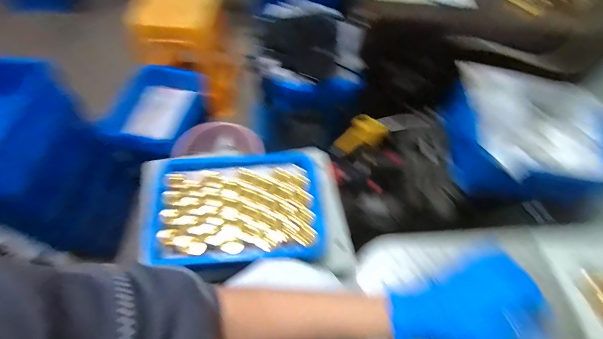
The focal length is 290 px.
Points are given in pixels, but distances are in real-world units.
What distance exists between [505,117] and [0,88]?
1243 millimetres

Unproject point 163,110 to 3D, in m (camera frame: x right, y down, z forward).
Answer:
(-0.566, -0.242, 1.184)

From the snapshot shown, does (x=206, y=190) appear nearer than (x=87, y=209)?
Yes

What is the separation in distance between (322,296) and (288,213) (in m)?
0.281

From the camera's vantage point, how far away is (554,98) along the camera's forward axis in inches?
25.59

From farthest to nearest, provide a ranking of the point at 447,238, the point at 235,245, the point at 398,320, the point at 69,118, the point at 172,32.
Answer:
the point at 172,32, the point at 69,118, the point at 235,245, the point at 447,238, the point at 398,320

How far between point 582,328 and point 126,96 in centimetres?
137.1

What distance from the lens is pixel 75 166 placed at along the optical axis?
30.97 inches

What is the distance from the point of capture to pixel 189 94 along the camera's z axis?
1.199m

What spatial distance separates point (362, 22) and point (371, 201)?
58.9 centimetres

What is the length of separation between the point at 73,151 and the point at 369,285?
84.0 centimetres

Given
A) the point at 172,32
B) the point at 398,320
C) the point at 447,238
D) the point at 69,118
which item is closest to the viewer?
the point at 398,320

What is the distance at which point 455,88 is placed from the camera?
28.49 inches

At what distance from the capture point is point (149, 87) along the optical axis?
3.803 ft

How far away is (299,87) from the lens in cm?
88.4

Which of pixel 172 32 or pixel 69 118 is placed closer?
pixel 69 118

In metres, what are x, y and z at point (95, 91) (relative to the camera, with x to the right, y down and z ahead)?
(-0.946, -0.361, 1.330)

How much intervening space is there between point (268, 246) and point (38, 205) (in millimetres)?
630

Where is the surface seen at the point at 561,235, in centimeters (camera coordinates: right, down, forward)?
(38.9, 9.9, 43.2)

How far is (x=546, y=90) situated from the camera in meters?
0.650

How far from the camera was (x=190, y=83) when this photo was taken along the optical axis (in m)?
1.245

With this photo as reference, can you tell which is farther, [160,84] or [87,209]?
[160,84]

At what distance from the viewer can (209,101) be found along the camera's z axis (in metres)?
1.424
